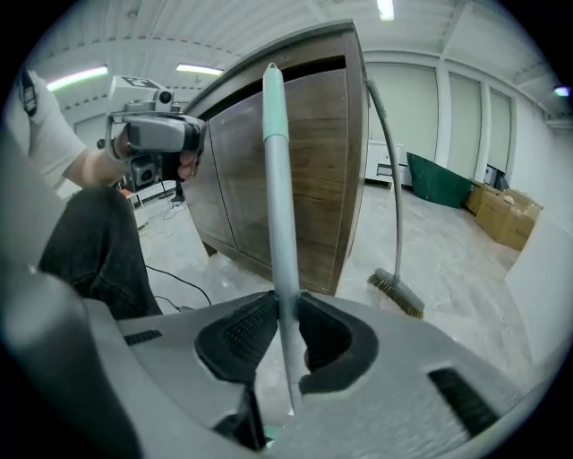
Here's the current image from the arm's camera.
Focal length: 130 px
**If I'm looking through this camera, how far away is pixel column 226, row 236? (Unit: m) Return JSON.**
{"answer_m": 0.523}

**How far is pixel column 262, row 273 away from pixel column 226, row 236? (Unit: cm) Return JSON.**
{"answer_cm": 21.2}

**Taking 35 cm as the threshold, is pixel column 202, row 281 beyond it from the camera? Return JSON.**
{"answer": true}

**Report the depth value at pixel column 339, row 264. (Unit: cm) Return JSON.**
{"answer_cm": 27.9}

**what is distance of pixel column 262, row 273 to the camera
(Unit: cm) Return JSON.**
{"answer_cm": 48.5}

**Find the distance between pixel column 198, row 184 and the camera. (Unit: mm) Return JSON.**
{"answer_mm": 475}

